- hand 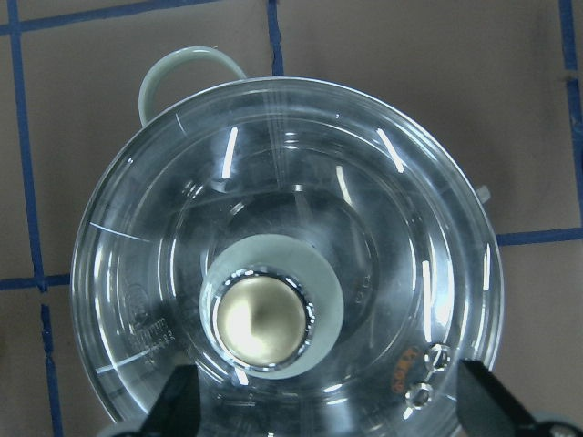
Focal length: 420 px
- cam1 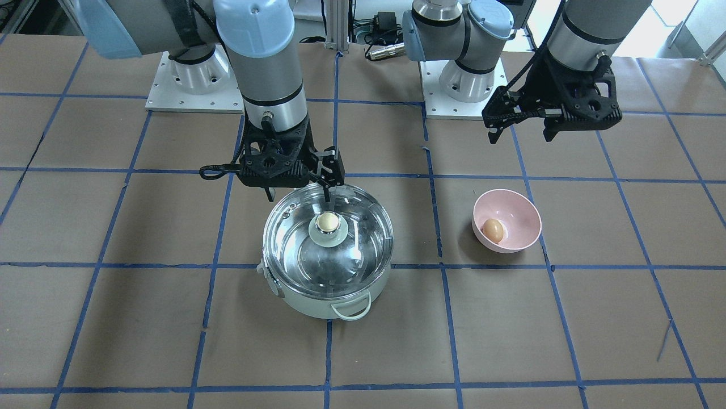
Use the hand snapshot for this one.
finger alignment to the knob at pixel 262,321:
left: 25mm and up: 14mm
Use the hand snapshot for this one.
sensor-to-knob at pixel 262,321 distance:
175mm
